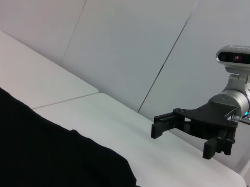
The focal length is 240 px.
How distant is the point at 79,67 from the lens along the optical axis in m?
0.927

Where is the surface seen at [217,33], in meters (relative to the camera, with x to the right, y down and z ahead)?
(0.302, -0.195, 0.764)

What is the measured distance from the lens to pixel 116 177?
1.467 feet

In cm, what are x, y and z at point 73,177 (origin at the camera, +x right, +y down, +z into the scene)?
(-8.2, 13.9, 40.2)

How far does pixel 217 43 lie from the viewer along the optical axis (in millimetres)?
768

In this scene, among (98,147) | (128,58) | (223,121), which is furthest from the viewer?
(128,58)

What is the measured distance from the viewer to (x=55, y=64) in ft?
3.028

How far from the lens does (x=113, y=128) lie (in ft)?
2.157

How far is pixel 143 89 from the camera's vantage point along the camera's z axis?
86.5 centimetres

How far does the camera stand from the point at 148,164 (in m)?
0.567

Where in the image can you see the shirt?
(47, 155)

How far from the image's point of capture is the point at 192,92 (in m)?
0.816

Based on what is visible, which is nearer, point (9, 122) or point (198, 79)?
point (9, 122)

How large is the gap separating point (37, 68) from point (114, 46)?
279 mm

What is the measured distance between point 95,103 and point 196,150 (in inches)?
14.69

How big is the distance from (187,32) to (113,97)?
1.138ft

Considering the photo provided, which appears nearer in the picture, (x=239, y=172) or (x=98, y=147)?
(x=98, y=147)

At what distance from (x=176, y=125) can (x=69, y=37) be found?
65.1 cm
